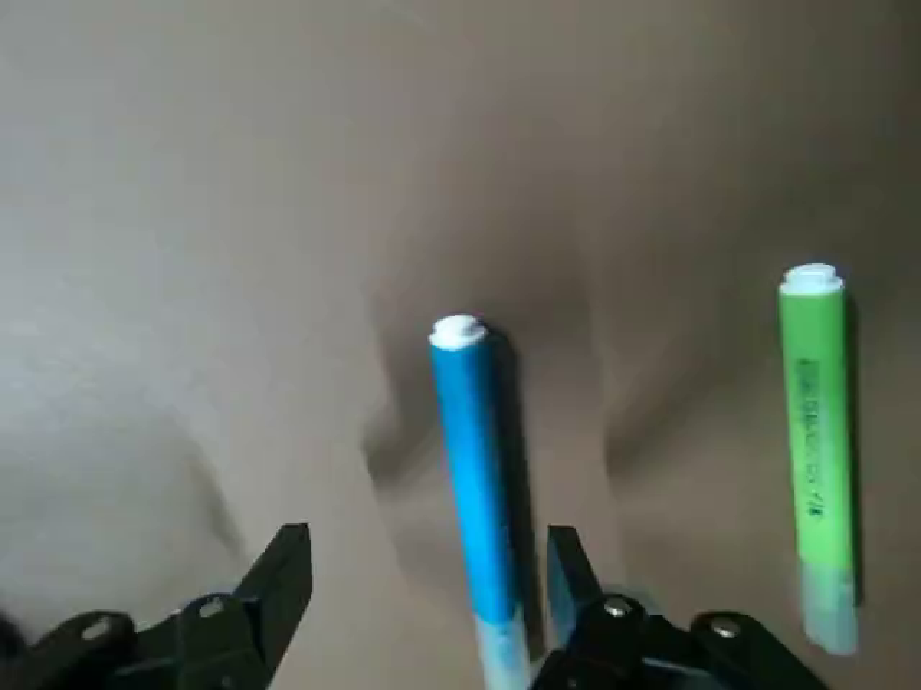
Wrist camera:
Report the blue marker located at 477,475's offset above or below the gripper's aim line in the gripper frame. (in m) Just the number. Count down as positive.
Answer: -0.017
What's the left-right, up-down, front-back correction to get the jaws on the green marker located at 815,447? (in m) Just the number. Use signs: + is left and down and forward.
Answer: (-0.113, -0.024, +0.011)
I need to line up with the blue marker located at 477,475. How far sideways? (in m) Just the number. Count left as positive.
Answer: -0.013
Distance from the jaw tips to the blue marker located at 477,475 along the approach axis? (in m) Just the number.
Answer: 0.007
